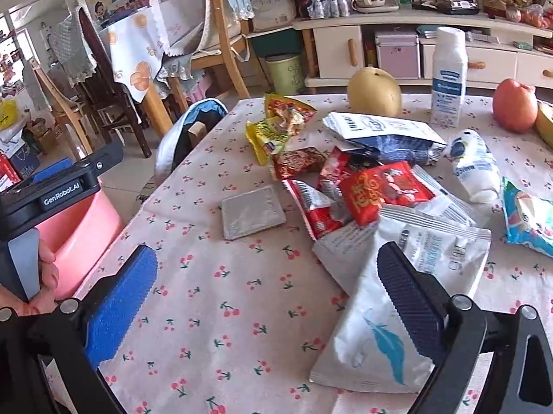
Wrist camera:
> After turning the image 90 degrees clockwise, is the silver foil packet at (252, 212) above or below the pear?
above
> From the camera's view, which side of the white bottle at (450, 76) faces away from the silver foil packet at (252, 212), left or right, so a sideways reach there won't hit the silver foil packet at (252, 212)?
right
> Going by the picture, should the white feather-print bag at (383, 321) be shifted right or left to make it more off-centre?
right
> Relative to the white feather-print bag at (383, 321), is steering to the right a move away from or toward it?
toward
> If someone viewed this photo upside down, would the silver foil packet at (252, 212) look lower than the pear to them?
no
